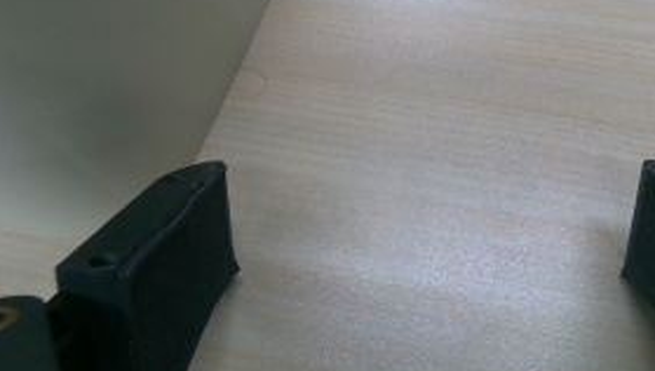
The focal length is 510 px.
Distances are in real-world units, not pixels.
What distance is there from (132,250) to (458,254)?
0.207 ft

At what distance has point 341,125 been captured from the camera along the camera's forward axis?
0.392 feet

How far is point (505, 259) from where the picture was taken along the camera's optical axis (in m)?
0.101

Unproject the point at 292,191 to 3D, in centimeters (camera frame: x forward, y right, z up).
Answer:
(11.3, -0.7, -0.1)

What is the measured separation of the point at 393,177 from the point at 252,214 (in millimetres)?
32

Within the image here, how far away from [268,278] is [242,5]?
0.209 ft

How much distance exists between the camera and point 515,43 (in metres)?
0.124

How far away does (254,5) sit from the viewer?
0.434ft

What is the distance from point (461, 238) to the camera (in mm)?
104

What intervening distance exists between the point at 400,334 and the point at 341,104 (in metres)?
0.055

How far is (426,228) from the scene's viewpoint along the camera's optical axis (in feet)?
0.347

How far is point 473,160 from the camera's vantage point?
0.364ft

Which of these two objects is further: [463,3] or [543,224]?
[463,3]

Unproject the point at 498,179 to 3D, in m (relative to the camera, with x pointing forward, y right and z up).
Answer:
(0.108, 0.038, 0.001)

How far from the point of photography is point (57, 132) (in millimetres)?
91

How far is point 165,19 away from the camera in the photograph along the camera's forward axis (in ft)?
0.301

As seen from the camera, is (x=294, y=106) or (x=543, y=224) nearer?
(x=543, y=224)

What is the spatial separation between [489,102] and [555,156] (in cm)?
2.0

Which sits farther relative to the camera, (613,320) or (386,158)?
(386,158)

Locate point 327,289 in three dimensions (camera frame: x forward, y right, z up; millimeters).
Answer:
(103, 0, -21)

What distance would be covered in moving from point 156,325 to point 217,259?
0.019 meters
